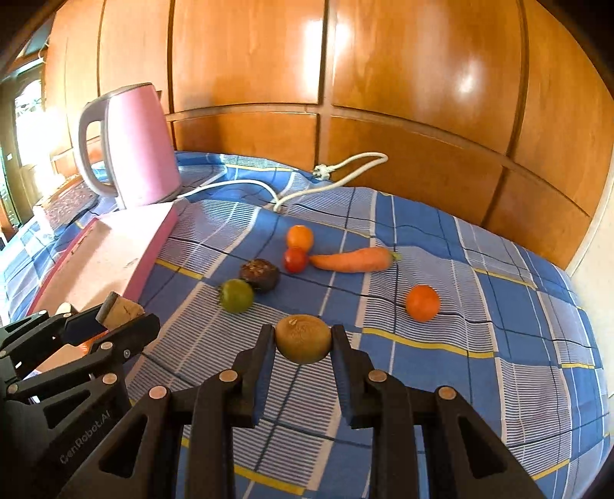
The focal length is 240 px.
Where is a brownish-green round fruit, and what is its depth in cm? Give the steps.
Location: (303, 338)
Opposite edges: (275, 339), (331, 339)
Size in the image = 331 - 275 = 56 px
True size ~ 2.7 cm
Depth = focal length * true size / size in the image = 240 * 2.7 / 56 = 11.6 cm
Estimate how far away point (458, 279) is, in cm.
27.0
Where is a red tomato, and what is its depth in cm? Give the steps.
Location: (295, 258)
Opposite edges: (296, 247), (296, 272)
Size in the image = 272 - 247 = 25 px
True size ~ 2.8 cm
Depth = focal length * true size / size in the image = 240 * 2.8 / 25 = 26.9 cm
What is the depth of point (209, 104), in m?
0.40
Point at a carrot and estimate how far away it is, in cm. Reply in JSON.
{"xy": [367, 258], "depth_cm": 26.4}
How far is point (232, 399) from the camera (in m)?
0.07
